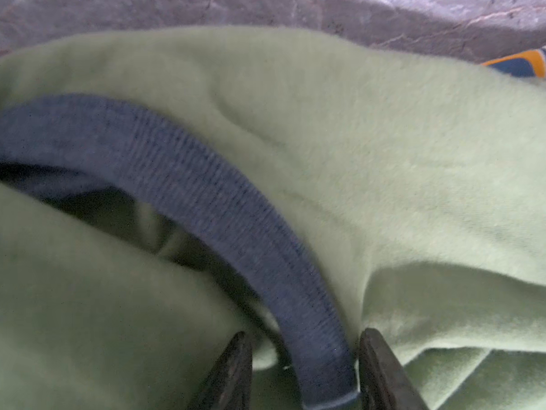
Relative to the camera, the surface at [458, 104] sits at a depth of 103 mm.
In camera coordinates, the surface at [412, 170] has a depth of 104 mm.
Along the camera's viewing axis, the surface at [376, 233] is 107 mm out.
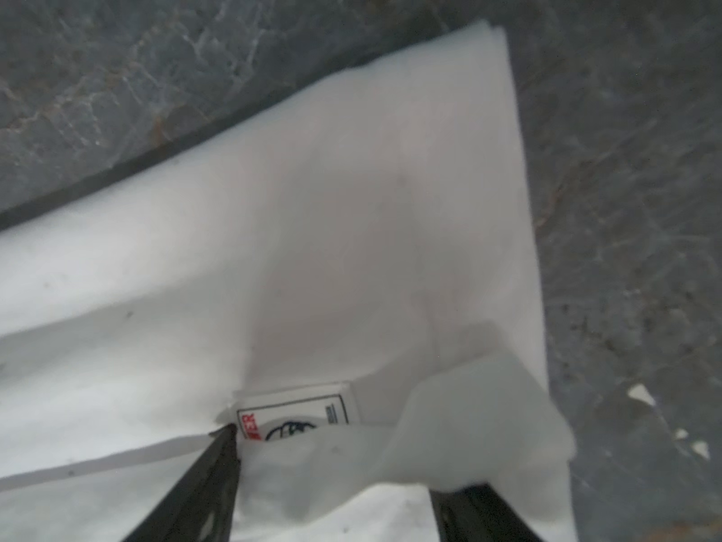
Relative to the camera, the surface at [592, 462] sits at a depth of 99 mm.
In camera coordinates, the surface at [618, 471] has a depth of 99 mm.
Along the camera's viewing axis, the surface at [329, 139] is 80 mm out.
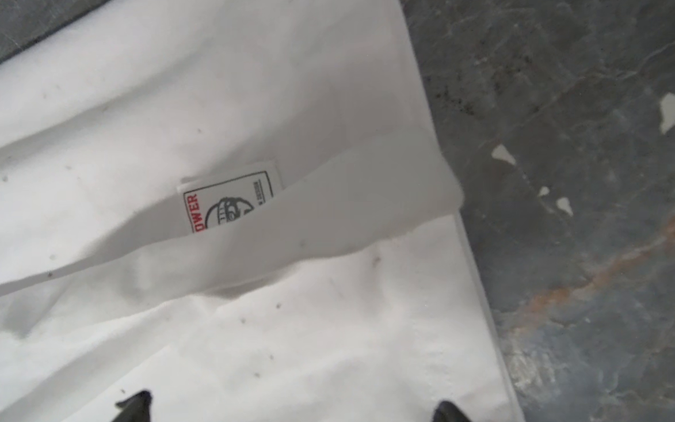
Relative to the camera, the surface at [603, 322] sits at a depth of 139 mm.
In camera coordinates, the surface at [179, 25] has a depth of 137 mm.
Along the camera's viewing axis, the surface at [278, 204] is 140 mm out.
